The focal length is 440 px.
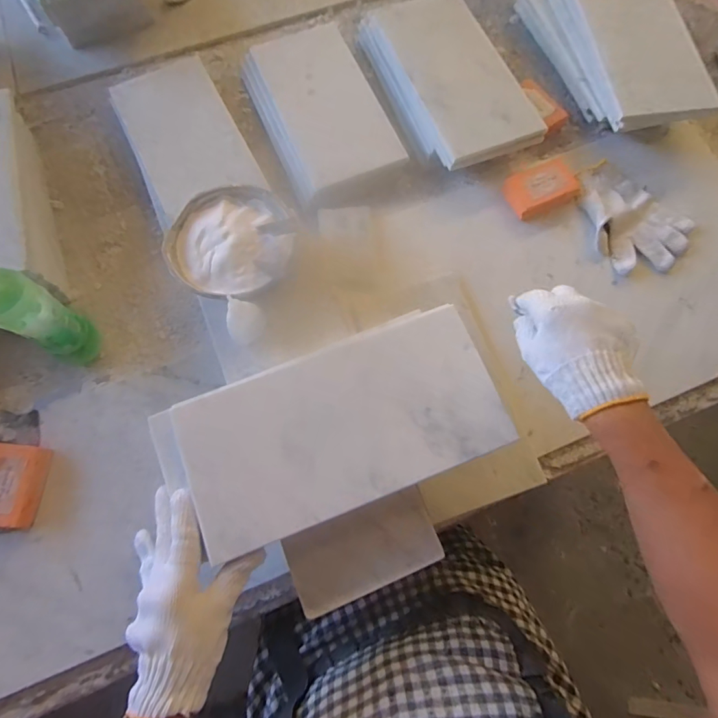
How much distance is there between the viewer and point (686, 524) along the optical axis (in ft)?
1.083

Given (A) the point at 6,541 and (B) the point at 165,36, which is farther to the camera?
(B) the point at 165,36

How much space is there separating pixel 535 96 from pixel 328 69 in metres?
0.337

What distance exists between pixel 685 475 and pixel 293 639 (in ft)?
1.537

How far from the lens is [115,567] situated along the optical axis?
20.57 inches

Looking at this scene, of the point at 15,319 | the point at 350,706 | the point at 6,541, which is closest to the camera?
the point at 350,706

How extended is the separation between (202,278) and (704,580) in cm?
52.8

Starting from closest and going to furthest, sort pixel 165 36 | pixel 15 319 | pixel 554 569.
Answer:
pixel 15 319
pixel 165 36
pixel 554 569

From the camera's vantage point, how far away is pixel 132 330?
618 millimetres

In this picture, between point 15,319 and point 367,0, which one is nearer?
point 15,319

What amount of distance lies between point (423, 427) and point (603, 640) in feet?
4.218

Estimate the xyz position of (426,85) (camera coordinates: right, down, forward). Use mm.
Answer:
(103, -420, 676)

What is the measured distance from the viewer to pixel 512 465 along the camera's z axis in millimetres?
560

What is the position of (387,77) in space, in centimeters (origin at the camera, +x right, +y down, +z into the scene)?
(4.7, -45.7, 71.5)

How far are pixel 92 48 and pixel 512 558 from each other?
64.07 inches

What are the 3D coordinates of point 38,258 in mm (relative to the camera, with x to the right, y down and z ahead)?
(-419, -131, 576)

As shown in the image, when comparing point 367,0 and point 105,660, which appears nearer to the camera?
point 105,660

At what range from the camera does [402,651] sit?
466mm

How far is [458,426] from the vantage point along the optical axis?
42.0 cm

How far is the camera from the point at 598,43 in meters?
0.655

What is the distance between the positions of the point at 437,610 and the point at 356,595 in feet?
0.470

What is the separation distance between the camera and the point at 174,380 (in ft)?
1.939

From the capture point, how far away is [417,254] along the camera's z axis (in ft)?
2.072
